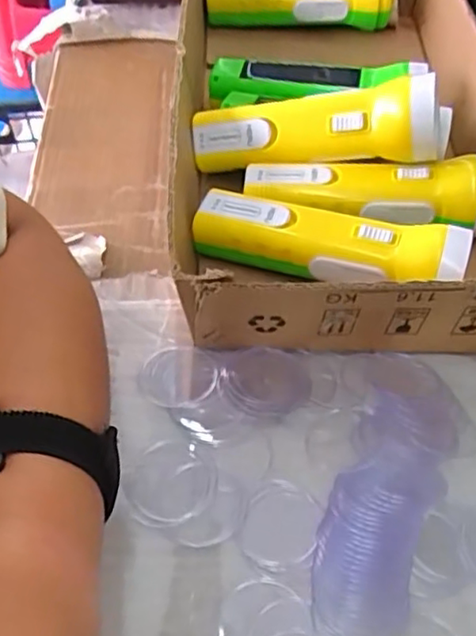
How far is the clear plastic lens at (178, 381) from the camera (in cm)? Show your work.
Edges: (138, 377), (218, 377)
Actual span ~ 4.6 cm
Span in the image = 218 - 138 = 80 px
Focal length ~ 630 px
Distance = focal length * actual span / span in the image = 630 * 4.6 / 80 = 36.2 cm
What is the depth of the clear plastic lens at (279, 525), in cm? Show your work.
Edges: (294, 485), (265, 570)
Actual span ~ 4.5 cm
Span in the image = sqrt((294 - 265)**2 + (570 - 485)**2) = 90 px
Distance = focal length * actual span / span in the image = 630 * 4.5 / 90 = 31.5 cm
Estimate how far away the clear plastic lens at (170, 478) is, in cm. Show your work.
Edges: (124, 483), (216, 483)
Actual span ~ 4.7 cm
Span in the image = 216 - 124 = 92 px
Distance = focal length * actual span / span in the image = 630 * 4.7 / 92 = 32.2 cm
